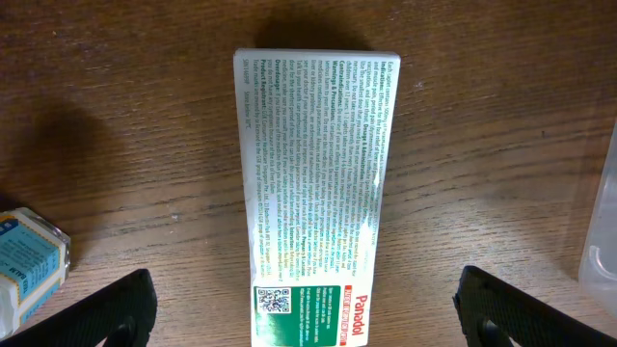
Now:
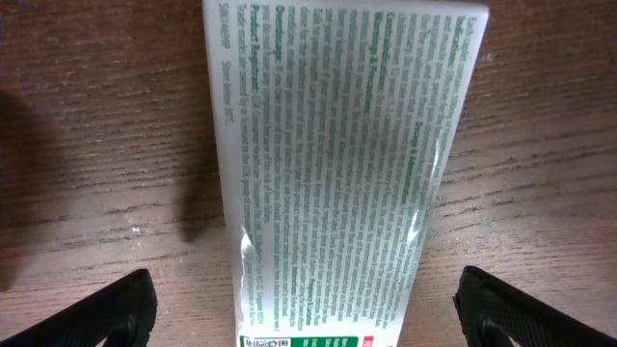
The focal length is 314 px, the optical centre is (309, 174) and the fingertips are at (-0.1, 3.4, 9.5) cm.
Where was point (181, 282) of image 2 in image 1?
[206, 261]
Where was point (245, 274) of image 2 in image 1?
[257, 233]
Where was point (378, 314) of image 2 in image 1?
[353, 266]
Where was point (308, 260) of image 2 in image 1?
[301, 222]
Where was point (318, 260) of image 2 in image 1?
[307, 221]
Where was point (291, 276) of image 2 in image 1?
[289, 234]
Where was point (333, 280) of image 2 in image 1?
[318, 237]
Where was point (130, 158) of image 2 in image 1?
[174, 161]
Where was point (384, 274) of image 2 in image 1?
[354, 232]
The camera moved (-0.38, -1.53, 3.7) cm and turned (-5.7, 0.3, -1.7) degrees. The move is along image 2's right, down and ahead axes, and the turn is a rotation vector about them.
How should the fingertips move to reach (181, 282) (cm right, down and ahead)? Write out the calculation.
Match in image 1: (206, 261)
Lens distortion: small
With the camera's turn undone = (206, 261) rotated by (5.7, -0.3, 1.7) degrees = (204, 225)
Disparity in y = 225 - 282 = -57 px
Pixels from centre = 225 - 174 = 51 px
Depth = (focal length * move down - pixels from centre * move ahead) / disparity = (314 * (-1.53) - 51 * 3.7) / (-57) = (-480.42 - 188.7) / (-57) = -669.12 / (-57) = 11.7 cm
Right of the camera = (x - centre x) * depth / focal length = (181 - 309) * 11.7 / 314 = -4.8 cm
Down from the camera = (y - centre y) * depth / focal length = (282 - 174) * 11.7 / 314 = 4.0 cm
Offset = (right, down, depth) - fingertips = (-4.8, 4.0, 11.7) - (-0.1, 3.4, 9.5) = (-4.7, 0.6, 2.2) cm
Is that point where the fingertips would close? no
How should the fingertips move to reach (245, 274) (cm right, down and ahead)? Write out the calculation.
Match in image 1: (257, 233)
Lens distortion: small
With the camera's turn undone = (257, 233) rotated by (5.7, -0.3, 1.7) degrees = (255, 200)
Disparity in y = 200 - 274 = -74 px
Pixels from centre = 200 - 174 = 26 px
Depth = (focal length * move down - pixels from centre * move ahead) / disparity = (314 * (-1.53) - 26 * 3.7) / (-74) = (-480.42 - 96.2) / (-74) = -576.62 / (-74) = 7.8 cm
Right of the camera = (x - centre x) * depth / focal length = (245 - 309) * 7.8 / 314 = -1.6 cm
Down from the camera = (y - centre y) * depth / focal length = (274 - 174) * 7.8 / 314 = 2.5 cm
Offset = (right, down, depth) - fingertips = (-1.6, 2.5, 7.8) - (-0.1, 3.4, 9.5) = (-1.5, -0.9, -1.7) cm
Is that point where the fingertips would close? maybe
